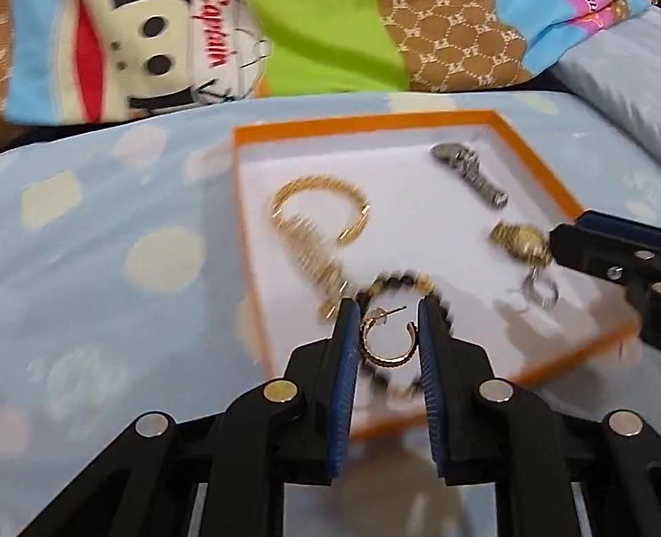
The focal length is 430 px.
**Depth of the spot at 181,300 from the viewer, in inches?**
About 8.7 inches

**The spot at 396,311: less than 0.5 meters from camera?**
Yes

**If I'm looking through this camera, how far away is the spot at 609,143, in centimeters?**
About 34.2 centimeters

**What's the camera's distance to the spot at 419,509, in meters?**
About 0.162 meters

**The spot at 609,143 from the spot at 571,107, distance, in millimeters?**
About 67 millimeters

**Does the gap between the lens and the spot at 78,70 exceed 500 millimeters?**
No

